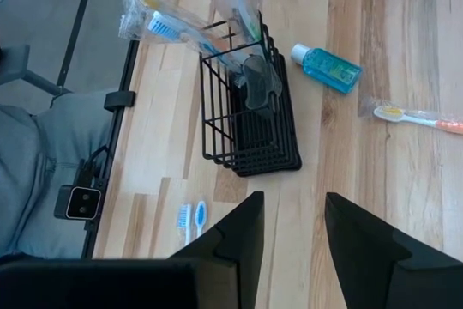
The arm's lateral step to align the jaws with the small blue bottle @ x=330, y=69 is 63 millimeters to the right.
In the gripper's frame, the small blue bottle @ x=330, y=69 sits relative to its pointing line, up or down, at 36 millimeters up.
The gripper is lined up with the blue-bristled toothbrush @ x=201, y=218 once it moves 98 millimeters to the left and 143 millimeters down.
